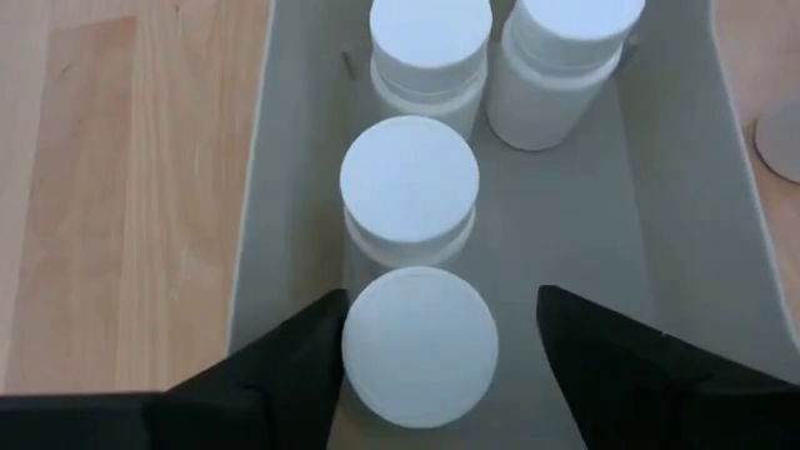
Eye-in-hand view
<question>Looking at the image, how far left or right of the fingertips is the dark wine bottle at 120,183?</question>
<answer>This photo doesn't show any dark wine bottle.</answer>
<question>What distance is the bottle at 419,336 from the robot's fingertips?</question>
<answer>~1.0 inches</answer>
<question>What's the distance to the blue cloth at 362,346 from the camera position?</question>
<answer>I don't see a blue cloth.</answer>
